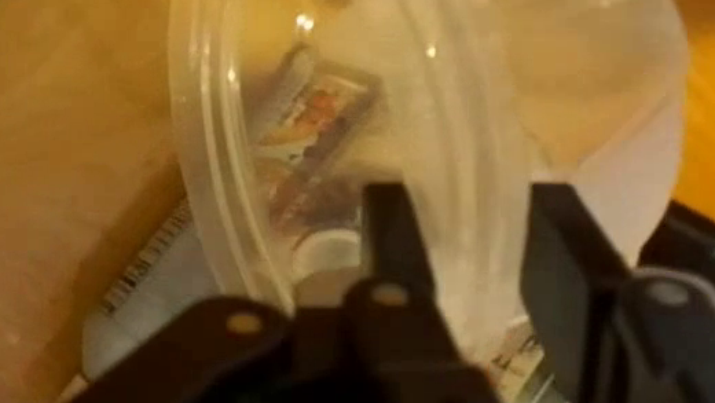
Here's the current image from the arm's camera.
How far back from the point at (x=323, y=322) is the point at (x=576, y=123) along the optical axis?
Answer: about 62 millimetres
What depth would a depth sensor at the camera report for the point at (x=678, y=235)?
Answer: about 329 millimetres
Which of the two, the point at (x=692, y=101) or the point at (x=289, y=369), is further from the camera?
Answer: the point at (x=692, y=101)
